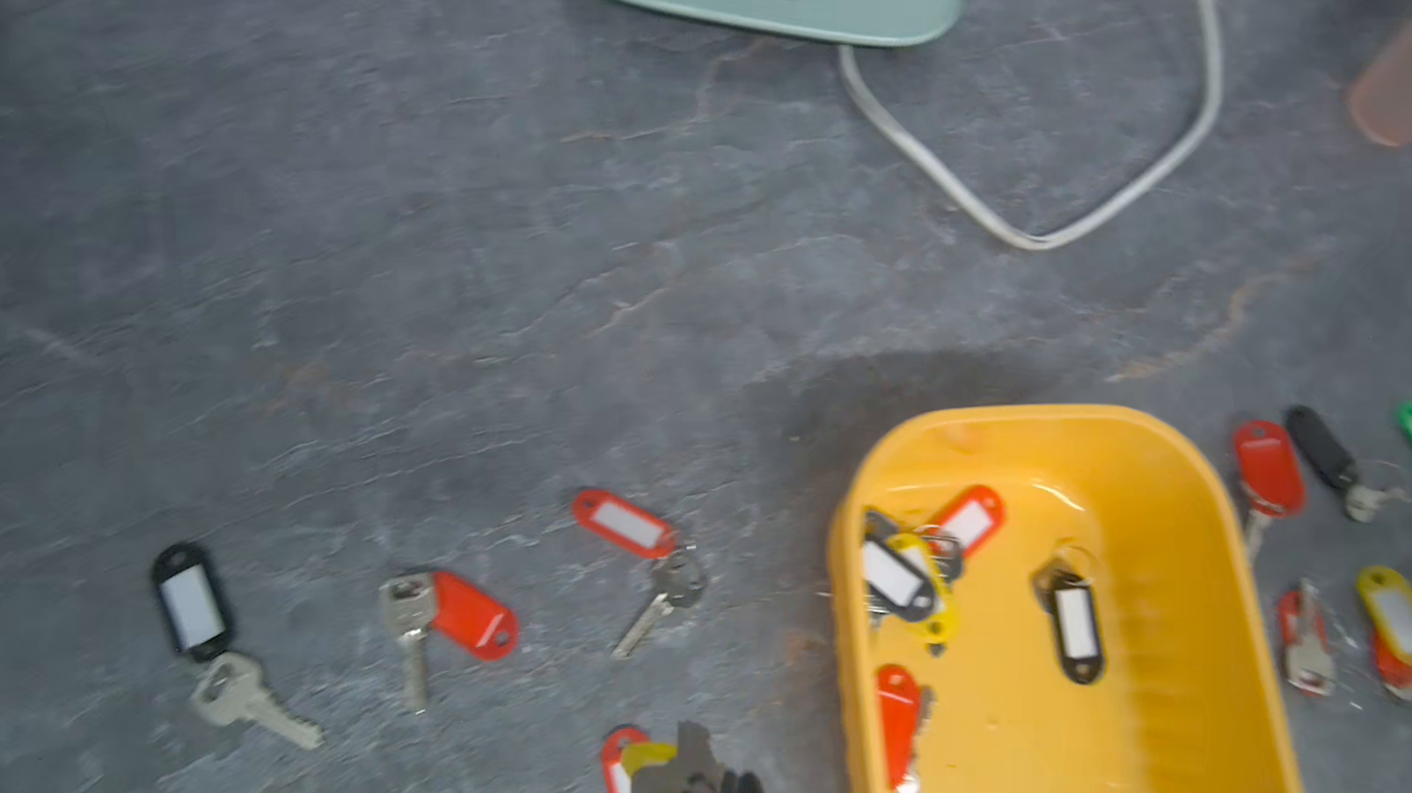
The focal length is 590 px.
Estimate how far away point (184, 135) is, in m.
0.29
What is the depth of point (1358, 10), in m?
0.40
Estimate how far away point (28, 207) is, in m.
0.27
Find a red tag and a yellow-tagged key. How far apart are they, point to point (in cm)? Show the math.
Red tag: pixel (610, 516), depth: about 26.7 cm
Yellow-tagged key: pixel (1407, 629), depth: about 30.4 cm
Offset across the image: about 40.9 cm
Depth offset = 30.4 - 26.7 = 3.7 cm
Total distance = sqrt(offset across the image^2 + depth offset^2) = sqrt(40.9^2 + 3.7^2) = 41.1 cm
